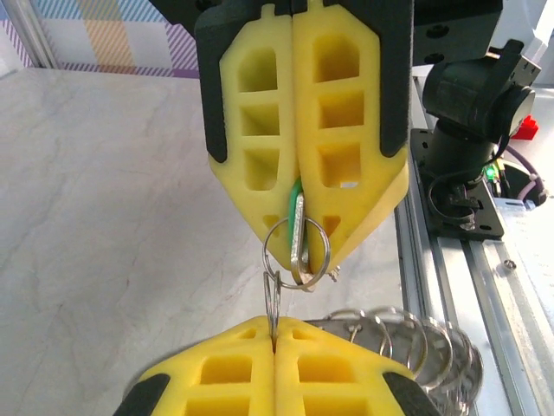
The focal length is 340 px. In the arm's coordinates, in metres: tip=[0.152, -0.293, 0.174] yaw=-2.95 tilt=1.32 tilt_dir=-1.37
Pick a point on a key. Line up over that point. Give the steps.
Key: at (299, 227)
Spot straight below the gripper: below the picture
Offset right in the picture: about 0.007 m
Offset up in the picture: about 0.013 m
Picture right, in the arm's axes = (cos(yaw), sin(yaw)) = (cos(-2.95), sin(-2.95)) = (-0.982, -0.190)
Picture up, in the arm's axes = (-sin(yaw), cos(yaw)) = (0.190, -0.982)
Move = offset right * picture right + offset up * picture up = 0.007 * (-0.982, -0.190) + 0.013 * (0.190, -0.982) = (-0.004, -0.014) m
Goal = tip + move = (0.152, -0.293) + (-0.004, -0.014) = (0.148, -0.307) m
Length of the move = sqrt((-0.004)^2 + (-0.014)^2) = 0.015 m
Already lined up (within 0.02 m)? 0.015 < 0.02, so yes
